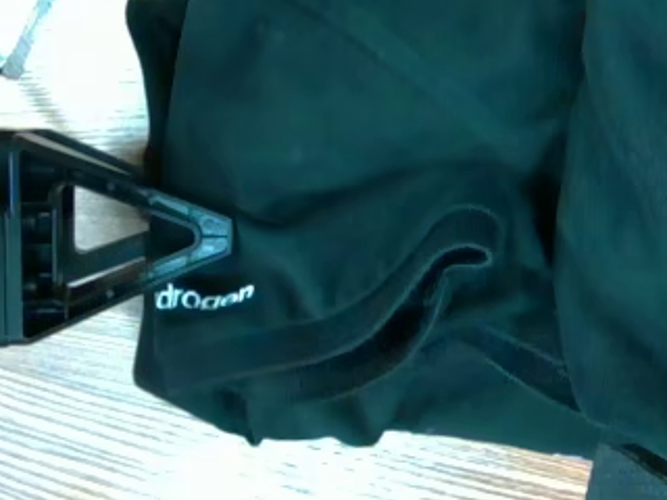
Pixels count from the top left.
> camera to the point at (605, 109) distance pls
7.4in
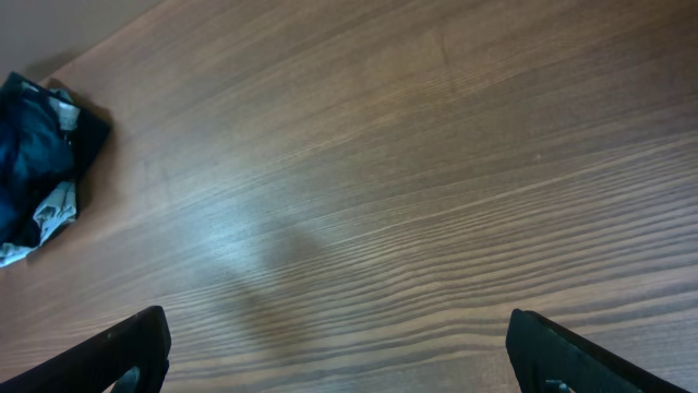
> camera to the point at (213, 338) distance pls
18.4in
